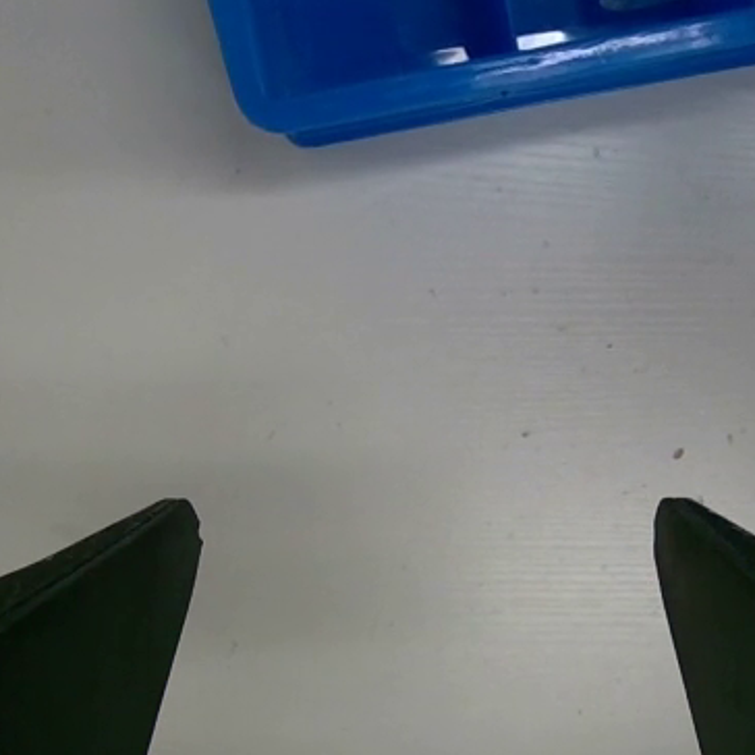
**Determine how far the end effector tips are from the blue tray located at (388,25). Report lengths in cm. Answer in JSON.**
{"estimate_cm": 24.3}

